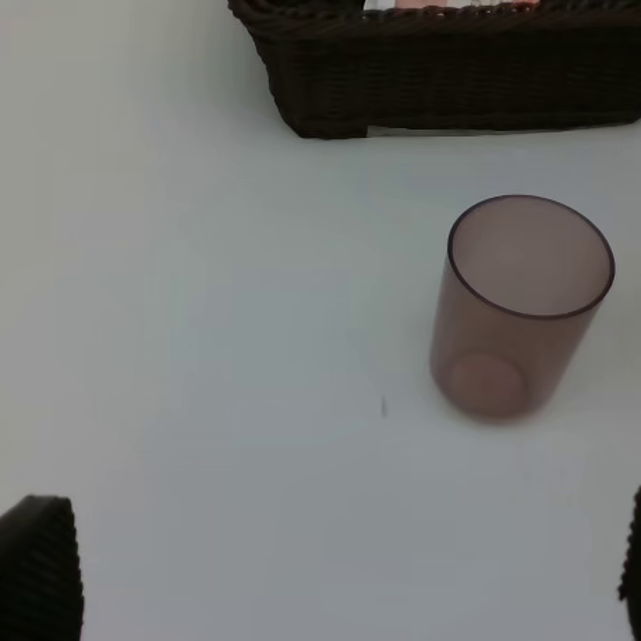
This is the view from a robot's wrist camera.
Estimate the straight-line distance from the gripper tips to the dark basket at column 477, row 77. Report lengths in m. Answer in a sentence.
Answer: It's 0.415 m.
